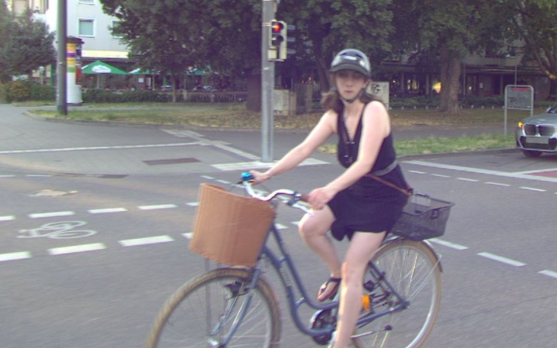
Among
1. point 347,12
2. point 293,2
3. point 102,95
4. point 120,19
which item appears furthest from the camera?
point 102,95

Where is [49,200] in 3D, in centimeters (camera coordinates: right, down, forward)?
(-324, 35, 854)

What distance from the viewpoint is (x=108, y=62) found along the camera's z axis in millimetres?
51168

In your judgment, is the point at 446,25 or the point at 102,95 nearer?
the point at 446,25

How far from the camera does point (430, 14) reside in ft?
63.5

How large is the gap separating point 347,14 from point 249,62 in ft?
18.7

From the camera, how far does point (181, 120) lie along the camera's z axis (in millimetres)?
21360

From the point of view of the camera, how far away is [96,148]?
49.7 feet

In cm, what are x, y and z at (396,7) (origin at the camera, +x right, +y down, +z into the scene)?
(431, -583, 2107)

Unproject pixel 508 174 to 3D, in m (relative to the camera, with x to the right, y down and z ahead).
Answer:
(4.38, 0.00, 11.29)

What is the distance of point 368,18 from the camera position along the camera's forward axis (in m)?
17.9

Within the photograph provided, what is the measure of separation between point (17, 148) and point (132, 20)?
11932mm

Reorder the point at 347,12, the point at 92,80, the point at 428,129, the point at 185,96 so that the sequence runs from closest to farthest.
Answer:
the point at 347,12 → the point at 428,129 → the point at 185,96 → the point at 92,80

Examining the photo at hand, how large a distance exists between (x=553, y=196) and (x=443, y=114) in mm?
17131

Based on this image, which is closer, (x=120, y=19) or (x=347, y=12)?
(x=347, y=12)

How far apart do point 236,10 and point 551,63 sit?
166ft

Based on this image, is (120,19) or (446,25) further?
(120,19)

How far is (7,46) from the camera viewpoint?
3983cm

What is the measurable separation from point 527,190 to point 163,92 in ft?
123

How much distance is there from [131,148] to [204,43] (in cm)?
934

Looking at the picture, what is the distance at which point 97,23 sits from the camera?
5075 cm

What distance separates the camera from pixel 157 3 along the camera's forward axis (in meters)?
17.1

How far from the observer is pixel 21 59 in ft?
129
